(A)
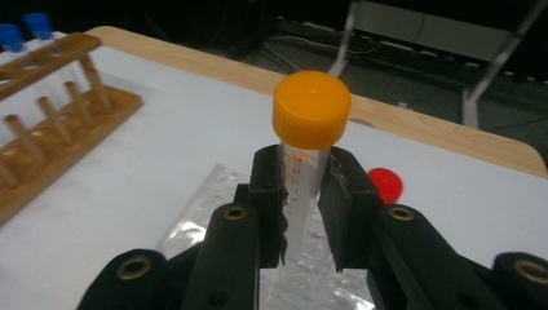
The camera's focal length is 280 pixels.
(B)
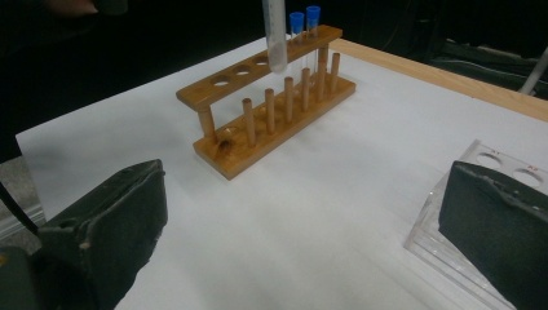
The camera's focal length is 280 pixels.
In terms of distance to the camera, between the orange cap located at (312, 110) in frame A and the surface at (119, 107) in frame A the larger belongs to the surface at (119, 107) in frame A.
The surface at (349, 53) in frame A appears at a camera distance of 70.3 in.
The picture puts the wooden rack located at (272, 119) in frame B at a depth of 12.5 in.
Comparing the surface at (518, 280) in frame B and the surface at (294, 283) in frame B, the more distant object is the surface at (294, 283) in frame B.
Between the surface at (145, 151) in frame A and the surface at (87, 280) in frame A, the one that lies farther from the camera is the surface at (145, 151) in frame A.
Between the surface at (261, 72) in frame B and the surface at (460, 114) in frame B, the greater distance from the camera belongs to the surface at (460, 114) in frame B.
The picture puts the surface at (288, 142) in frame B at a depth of 13.5 in.
